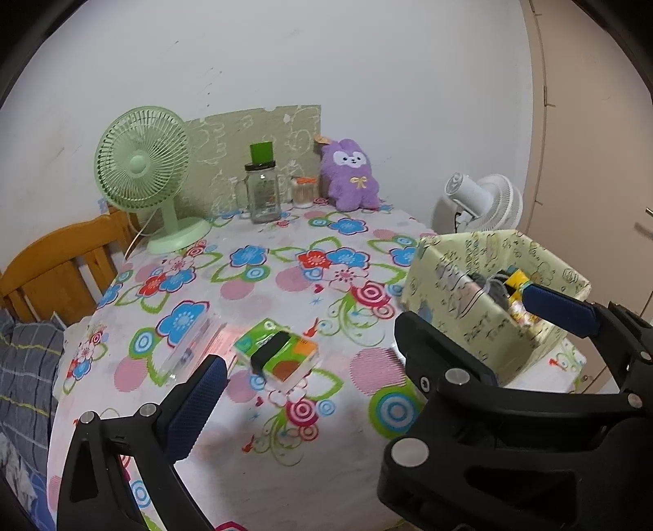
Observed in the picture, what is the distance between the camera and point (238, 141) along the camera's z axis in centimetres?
56.1

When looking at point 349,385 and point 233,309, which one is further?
point 233,309

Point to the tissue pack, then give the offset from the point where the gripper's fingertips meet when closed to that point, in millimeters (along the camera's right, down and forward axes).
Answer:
[278, 353], offset (-49, 31, 103)

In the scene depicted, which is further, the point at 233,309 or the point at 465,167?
the point at 465,167

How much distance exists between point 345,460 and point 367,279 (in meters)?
0.26

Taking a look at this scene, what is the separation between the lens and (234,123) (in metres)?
0.53

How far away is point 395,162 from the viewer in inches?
28.94

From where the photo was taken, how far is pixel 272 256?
43.4cm

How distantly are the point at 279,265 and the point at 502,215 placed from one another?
695mm

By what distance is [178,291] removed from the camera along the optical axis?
1.179 feet

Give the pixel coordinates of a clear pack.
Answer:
(188,347)

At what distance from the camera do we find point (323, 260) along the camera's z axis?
1.362ft

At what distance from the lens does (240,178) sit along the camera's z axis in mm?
619

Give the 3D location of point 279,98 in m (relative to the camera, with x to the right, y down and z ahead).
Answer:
(-0.132, -0.499, 0.526)

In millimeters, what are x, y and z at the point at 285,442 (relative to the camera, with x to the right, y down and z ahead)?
(-36, 132, 180)

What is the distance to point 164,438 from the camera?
0.06 m

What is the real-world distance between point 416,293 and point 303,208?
18.15 inches

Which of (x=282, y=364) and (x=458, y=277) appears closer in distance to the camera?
(x=458, y=277)

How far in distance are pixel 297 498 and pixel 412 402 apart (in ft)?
0.44
